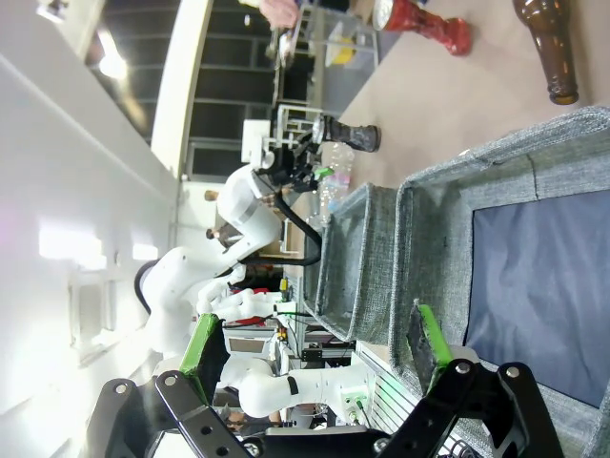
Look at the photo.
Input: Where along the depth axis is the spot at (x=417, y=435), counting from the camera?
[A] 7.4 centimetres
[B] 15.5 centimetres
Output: [A] 7.4 centimetres
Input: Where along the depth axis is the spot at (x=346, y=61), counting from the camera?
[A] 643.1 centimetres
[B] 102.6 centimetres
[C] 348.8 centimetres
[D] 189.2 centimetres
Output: [C] 348.8 centimetres
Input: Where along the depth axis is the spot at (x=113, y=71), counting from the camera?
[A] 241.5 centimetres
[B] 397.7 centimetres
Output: [B] 397.7 centimetres
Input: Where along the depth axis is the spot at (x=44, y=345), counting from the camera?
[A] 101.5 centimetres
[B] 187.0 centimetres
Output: [B] 187.0 centimetres
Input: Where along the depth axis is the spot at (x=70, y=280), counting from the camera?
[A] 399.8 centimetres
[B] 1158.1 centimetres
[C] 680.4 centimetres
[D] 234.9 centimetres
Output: [D] 234.9 centimetres
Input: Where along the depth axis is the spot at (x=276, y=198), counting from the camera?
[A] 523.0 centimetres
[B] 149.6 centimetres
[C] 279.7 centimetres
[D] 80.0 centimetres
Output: [D] 80.0 centimetres
